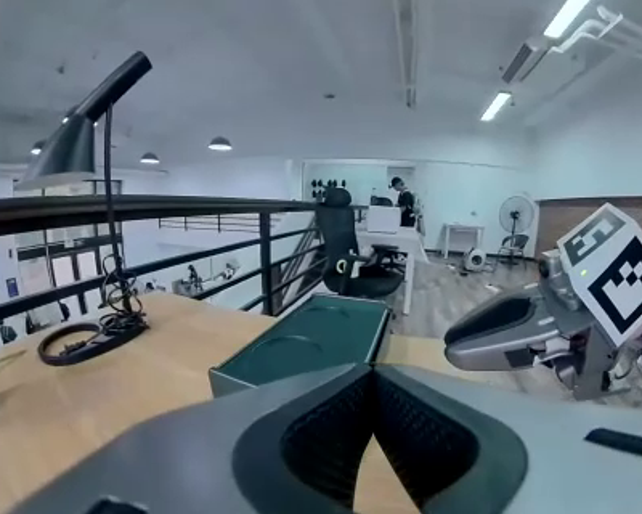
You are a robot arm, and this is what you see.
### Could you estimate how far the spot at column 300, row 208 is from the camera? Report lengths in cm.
183.2 centimeters

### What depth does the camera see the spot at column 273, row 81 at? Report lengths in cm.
425.8 centimeters

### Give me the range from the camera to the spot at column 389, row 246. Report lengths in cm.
212.7 centimeters

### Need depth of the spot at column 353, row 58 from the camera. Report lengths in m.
3.285 meters

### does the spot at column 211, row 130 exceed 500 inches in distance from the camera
no

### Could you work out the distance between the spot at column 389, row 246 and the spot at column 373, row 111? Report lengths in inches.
173.8 inches

